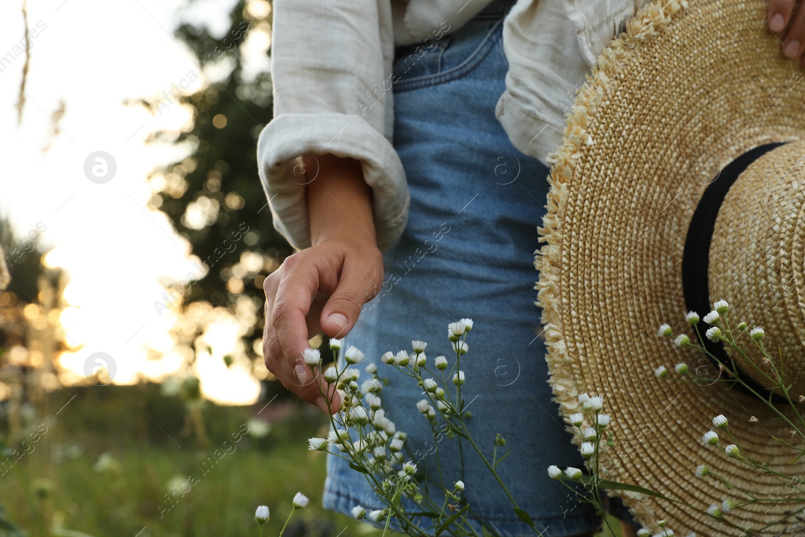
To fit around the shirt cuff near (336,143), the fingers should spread 13.0 cm.
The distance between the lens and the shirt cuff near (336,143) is 59.7 cm.
